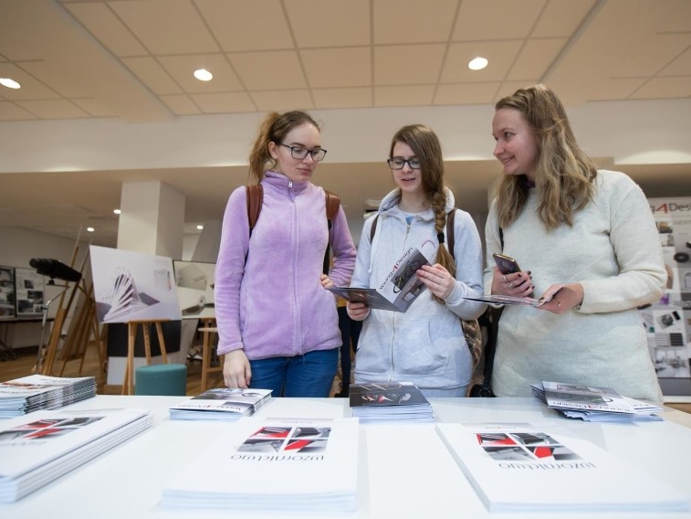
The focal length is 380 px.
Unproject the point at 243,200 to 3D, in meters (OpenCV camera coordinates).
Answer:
(-0.35, -0.21, 1.32)

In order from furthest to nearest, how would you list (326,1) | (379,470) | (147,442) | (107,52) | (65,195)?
(65,195), (107,52), (326,1), (147,442), (379,470)

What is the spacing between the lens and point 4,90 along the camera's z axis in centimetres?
401

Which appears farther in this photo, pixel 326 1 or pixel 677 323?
pixel 677 323

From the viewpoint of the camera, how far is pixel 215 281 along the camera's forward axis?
1.28 meters

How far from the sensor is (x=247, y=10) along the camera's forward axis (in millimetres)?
2881

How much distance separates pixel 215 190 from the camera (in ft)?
17.9

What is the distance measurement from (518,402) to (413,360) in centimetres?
31

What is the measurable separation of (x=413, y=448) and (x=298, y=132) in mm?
1104

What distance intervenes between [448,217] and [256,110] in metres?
3.71

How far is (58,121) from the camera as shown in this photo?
466 centimetres

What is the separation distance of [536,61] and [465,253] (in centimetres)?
311

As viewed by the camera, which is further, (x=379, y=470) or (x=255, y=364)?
(x=255, y=364)

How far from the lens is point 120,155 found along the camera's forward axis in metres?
4.56

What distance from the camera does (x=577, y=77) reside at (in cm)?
352

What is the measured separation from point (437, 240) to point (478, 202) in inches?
207

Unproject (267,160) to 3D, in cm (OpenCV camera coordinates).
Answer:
(-30, -39, 148)

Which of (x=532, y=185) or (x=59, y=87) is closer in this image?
(x=532, y=185)

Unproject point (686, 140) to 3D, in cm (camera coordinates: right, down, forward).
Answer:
(372, -130, 403)

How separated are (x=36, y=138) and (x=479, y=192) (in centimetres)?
583

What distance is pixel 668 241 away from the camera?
423 cm

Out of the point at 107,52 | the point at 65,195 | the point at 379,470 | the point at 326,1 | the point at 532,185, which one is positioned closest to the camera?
the point at 379,470

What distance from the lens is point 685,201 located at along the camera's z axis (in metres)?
4.25
